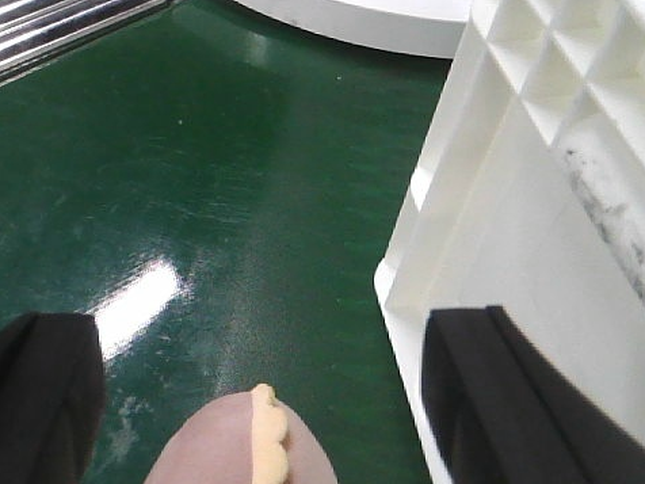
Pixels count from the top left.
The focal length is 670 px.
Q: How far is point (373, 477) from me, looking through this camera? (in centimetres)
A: About 31.2 centimetres.
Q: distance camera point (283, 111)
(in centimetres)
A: About 44.5 centimetres.
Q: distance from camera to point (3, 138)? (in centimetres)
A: About 40.1 centimetres.
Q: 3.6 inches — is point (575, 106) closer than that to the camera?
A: No.
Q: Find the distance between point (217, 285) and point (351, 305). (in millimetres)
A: About 72 millimetres.
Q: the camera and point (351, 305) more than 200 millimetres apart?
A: Yes.
